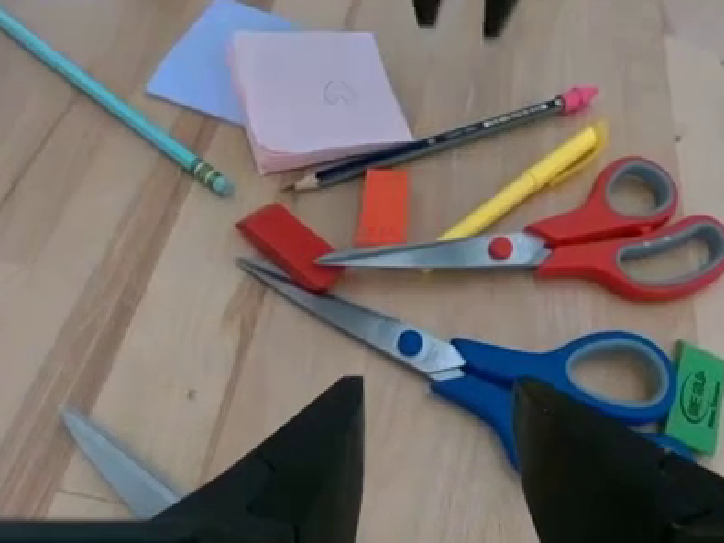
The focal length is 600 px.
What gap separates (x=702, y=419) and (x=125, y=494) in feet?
0.71

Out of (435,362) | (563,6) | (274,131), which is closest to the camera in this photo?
(435,362)

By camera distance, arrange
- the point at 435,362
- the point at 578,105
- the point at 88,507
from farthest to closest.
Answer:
the point at 578,105
the point at 435,362
the point at 88,507

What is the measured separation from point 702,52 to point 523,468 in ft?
1.20

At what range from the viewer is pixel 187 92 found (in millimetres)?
301

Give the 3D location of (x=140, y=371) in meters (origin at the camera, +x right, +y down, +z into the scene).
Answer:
(-0.083, 0.038, 0.224)

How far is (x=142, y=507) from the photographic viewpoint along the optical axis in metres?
0.20

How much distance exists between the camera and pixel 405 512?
0.20 m

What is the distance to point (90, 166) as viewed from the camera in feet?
0.90

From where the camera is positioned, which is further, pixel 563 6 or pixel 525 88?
pixel 563 6

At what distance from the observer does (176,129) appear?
0.951 feet

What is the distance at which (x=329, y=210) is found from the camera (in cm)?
27.2

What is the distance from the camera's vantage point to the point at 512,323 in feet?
0.82

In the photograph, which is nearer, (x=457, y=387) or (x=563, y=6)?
(x=457, y=387)

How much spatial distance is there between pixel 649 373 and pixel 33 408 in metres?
0.24

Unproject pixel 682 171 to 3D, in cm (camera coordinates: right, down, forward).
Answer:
(16.8, -5.2, 30.7)

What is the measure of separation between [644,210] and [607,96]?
0.08 meters

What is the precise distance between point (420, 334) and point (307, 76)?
14.5cm

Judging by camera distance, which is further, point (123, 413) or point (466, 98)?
point (466, 98)

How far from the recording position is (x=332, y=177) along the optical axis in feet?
0.91

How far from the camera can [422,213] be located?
0.905ft

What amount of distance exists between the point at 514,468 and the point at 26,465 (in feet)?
0.56

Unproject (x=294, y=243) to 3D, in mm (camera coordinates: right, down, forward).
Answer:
(-28, -12, 251)
